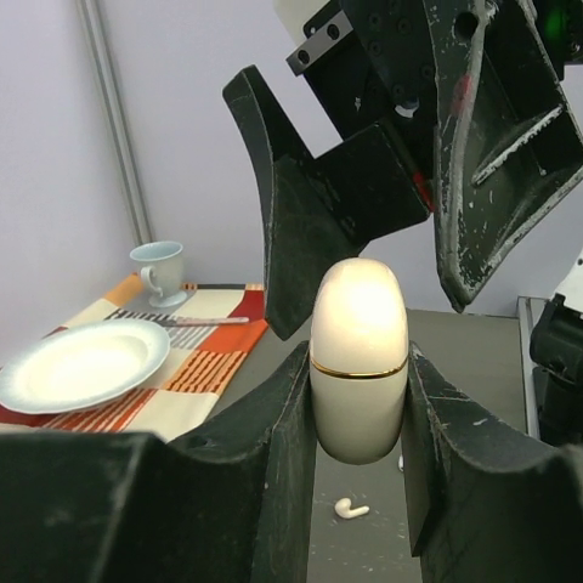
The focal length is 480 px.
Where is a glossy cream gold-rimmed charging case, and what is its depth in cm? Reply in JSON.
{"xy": [358, 346], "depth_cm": 10.5}
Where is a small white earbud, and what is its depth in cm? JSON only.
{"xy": [343, 507], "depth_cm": 44.6}
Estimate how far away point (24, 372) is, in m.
0.608
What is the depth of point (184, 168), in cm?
86.6
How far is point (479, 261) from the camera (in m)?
0.136
